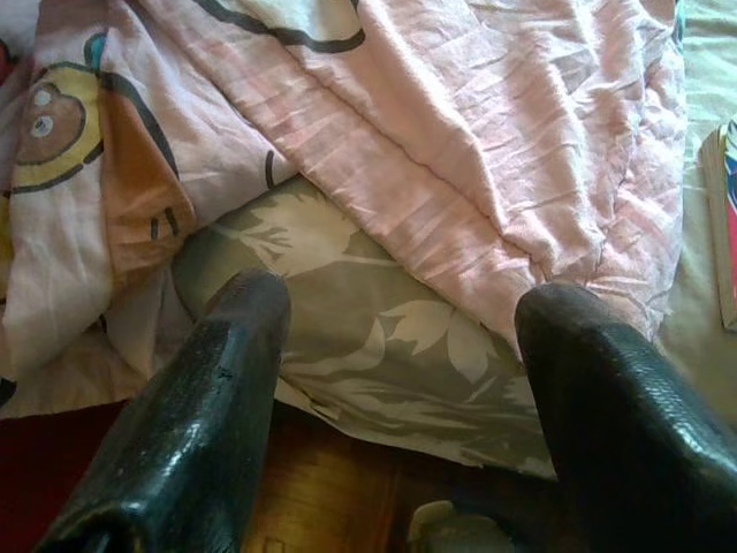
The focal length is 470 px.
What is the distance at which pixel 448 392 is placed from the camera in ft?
1.037

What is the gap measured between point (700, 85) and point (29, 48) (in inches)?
18.63

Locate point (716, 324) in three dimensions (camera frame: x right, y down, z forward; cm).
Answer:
(20.2, 2.7, 27.0)

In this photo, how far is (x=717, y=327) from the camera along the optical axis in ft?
0.884

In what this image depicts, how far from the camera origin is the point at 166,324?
31.4 centimetres

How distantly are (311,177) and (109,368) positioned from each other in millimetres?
197

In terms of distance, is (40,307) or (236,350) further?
(40,307)

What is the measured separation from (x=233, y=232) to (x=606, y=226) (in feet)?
0.735

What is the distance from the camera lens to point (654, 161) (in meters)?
0.294

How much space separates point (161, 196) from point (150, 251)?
31 millimetres

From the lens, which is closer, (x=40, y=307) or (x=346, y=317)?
(x=40, y=307)

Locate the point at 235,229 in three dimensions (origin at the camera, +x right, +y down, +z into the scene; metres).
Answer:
(-0.084, -0.030, 0.292)

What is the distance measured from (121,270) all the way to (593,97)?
0.995 feet

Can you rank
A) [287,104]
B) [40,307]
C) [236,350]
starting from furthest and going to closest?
1. [287,104]
2. [40,307]
3. [236,350]

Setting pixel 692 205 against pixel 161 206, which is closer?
pixel 161 206

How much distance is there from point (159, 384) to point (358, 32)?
0.294 meters

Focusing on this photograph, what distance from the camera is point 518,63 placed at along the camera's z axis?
1.010 feet

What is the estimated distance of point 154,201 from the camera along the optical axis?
0.245 metres

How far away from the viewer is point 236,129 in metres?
0.268

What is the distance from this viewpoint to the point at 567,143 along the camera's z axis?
28.5cm

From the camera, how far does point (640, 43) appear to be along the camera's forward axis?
1.035 ft

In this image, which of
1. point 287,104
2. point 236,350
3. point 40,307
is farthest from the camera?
point 287,104

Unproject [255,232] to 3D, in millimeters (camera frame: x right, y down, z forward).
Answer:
(-71, -28, 291)
